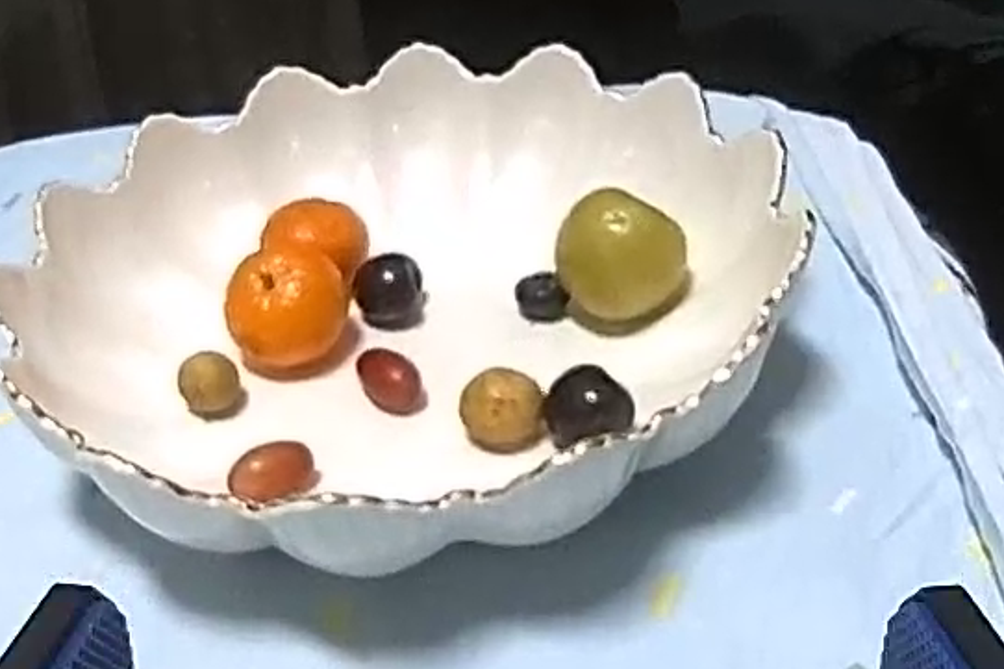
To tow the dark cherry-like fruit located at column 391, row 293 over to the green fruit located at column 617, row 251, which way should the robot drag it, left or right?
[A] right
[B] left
[A]
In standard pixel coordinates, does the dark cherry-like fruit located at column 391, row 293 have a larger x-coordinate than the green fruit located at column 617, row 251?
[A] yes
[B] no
[B]
